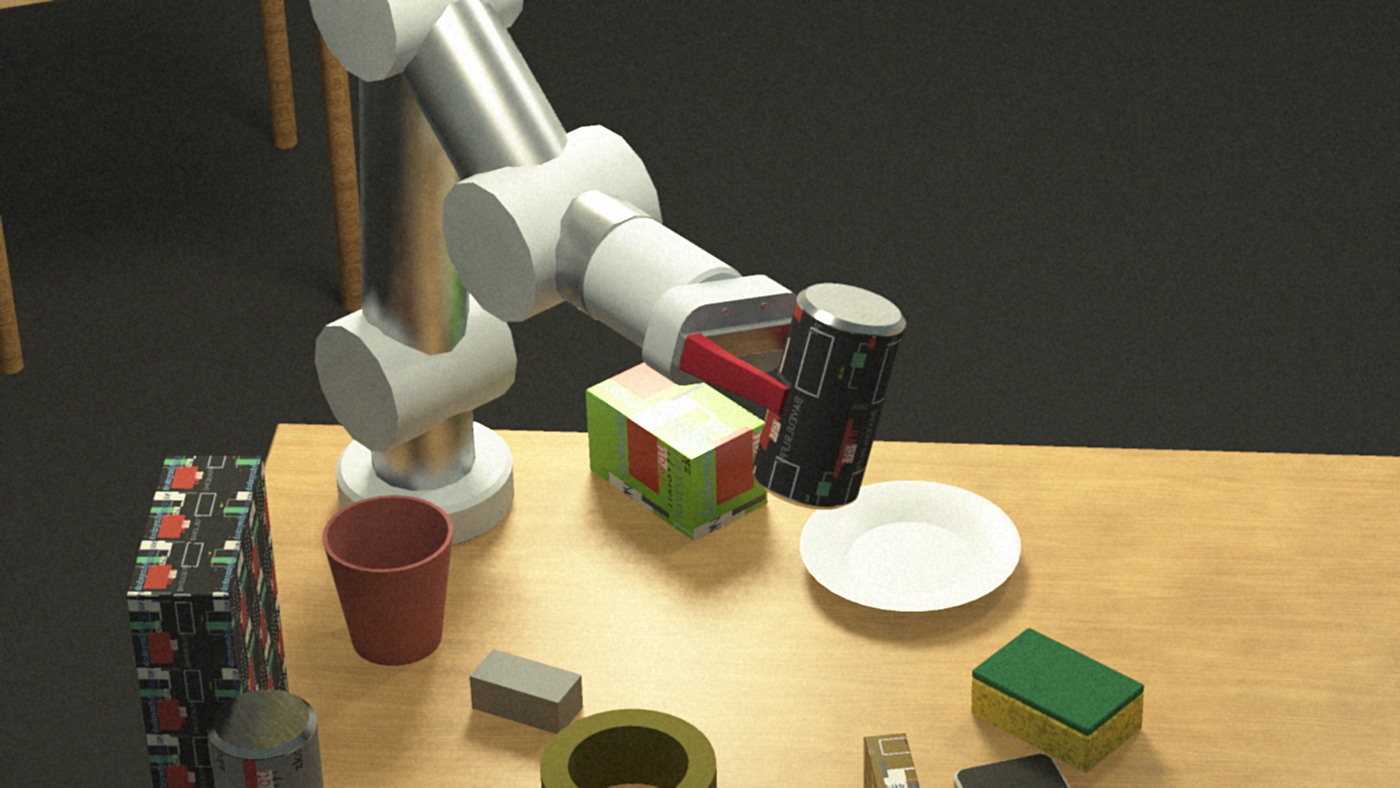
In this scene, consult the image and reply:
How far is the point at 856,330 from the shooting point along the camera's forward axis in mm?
2091

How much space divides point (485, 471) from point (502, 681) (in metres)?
0.231

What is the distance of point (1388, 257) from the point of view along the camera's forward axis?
3.992 m

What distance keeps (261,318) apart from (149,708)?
175.5 centimetres

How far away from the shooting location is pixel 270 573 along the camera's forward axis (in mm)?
2318

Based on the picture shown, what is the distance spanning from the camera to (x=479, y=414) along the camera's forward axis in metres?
3.776

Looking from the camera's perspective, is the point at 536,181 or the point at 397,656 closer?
the point at 536,181

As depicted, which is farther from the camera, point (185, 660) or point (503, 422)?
point (503, 422)

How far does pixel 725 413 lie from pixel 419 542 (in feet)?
0.806

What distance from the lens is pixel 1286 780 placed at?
7.537 feet

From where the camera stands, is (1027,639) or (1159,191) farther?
(1159,191)

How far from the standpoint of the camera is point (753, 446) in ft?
8.284

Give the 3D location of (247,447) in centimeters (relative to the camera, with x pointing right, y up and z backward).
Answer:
(-47.0, -5.6, -373.6)

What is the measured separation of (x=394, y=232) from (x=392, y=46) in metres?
0.172

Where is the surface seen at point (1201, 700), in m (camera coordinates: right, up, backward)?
(0.330, -0.202, -2.366)

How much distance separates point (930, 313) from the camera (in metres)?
3.919

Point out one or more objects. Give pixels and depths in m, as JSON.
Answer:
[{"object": "can", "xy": [829, 396], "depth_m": 2.107}, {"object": "box", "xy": [675, 449], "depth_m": 2.499}]

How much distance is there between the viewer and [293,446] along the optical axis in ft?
8.651
